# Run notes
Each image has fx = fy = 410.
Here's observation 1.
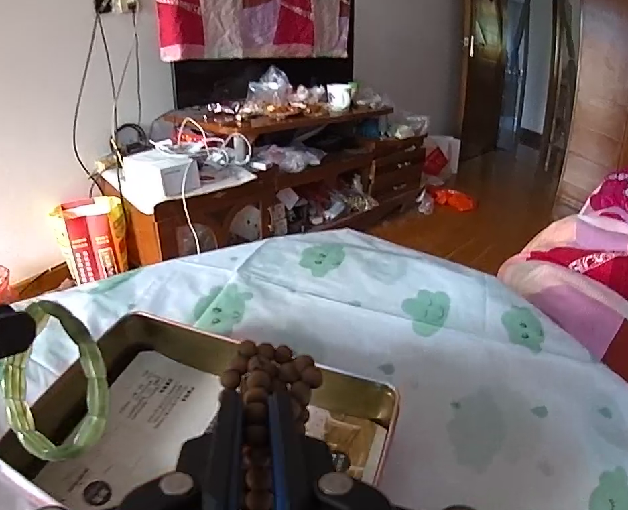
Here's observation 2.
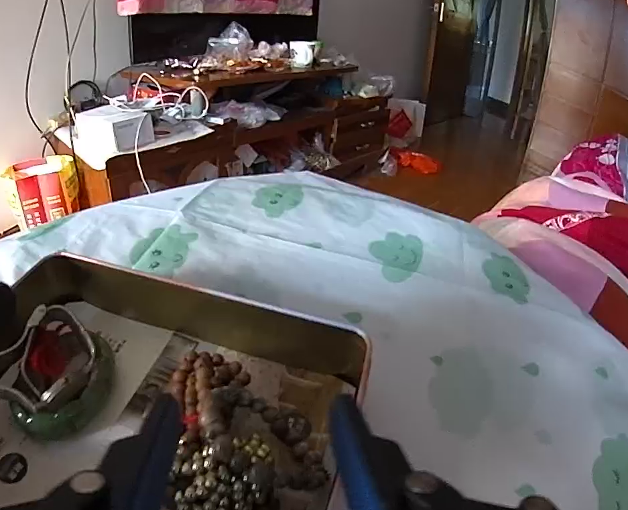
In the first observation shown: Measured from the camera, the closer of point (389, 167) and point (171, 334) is point (171, 334).
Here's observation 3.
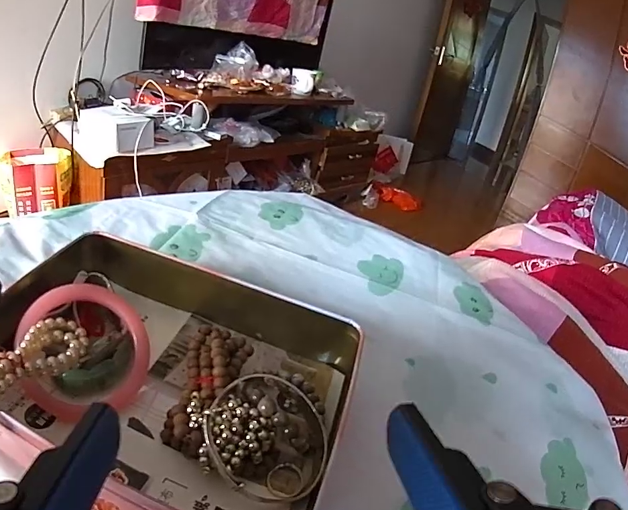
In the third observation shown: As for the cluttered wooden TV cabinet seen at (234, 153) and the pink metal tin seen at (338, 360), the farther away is the cluttered wooden TV cabinet.
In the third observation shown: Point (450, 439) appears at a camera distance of 0.23 m.
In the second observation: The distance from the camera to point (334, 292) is 0.28 m.
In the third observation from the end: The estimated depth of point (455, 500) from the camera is 0.20 m.
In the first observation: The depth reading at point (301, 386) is 0.13 m.
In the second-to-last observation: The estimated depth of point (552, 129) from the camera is 2.41 m.
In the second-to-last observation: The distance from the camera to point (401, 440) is 0.19 m.
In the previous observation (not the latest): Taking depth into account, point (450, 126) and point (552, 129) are 1.03 m apart.
